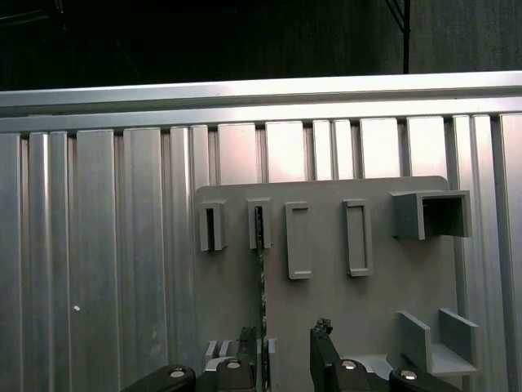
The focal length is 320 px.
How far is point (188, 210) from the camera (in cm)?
26.6
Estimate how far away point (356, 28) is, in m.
1.13
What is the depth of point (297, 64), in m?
1.12
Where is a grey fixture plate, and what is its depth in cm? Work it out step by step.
Position in the image: (409, 275)
Edge pixels: (197, 291), (454, 280)
Apparent size = √((454 − 197)² + (291 − 280)²) = 257 px
Real size ≈ 20.9 cm
Distance = focal length × real size ÷ apparent size = 320 × 20.9 ÷ 257 = 26.0 cm
